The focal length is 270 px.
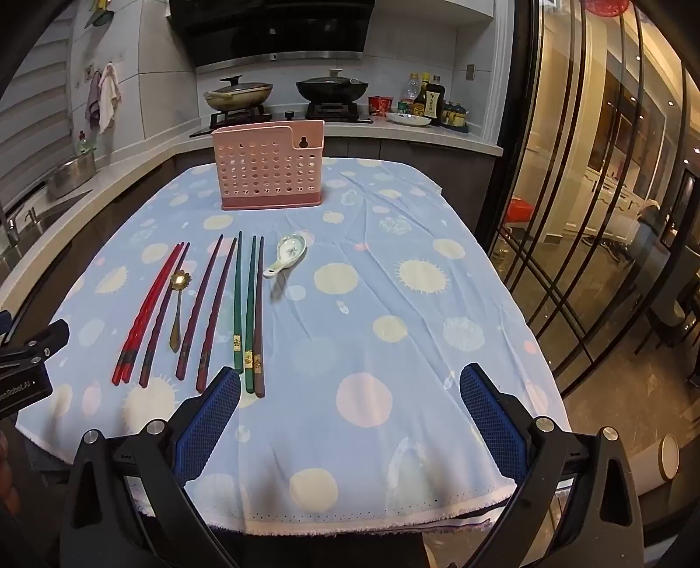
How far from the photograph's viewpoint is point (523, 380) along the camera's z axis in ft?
0.73

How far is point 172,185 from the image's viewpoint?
54.2 centimetres

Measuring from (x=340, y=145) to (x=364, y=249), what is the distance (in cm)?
70.6

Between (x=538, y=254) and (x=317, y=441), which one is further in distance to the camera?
(x=538, y=254)

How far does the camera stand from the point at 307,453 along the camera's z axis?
0.17m

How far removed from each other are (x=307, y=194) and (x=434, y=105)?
1.02 metres

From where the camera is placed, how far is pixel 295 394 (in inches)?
8.11

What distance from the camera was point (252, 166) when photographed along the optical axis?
385 millimetres

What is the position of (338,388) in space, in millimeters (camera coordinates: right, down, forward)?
(-10, 78, 214)

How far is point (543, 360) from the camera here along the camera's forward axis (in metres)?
0.24

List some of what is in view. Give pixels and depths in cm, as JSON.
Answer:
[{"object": "pink perforated utensil holder", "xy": [268, 166], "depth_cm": 38.9}, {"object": "white ceramic spoon", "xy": [287, 253], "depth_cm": 33.8}, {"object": "blue dotted cloth", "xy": [394, 279], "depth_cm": 31.8}, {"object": "gold flower-headed spoon", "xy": [179, 280], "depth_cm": 28.4}]

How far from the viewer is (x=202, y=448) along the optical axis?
6.9 centimetres

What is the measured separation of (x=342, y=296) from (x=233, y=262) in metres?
0.15

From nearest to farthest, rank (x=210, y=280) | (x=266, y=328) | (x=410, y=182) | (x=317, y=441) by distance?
(x=317, y=441), (x=266, y=328), (x=210, y=280), (x=410, y=182)

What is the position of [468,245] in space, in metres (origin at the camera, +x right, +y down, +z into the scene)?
(0.183, -0.075, 0.393)

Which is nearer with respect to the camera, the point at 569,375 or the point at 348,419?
the point at 348,419

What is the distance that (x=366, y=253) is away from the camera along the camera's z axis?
0.35m

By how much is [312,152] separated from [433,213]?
0.24 meters
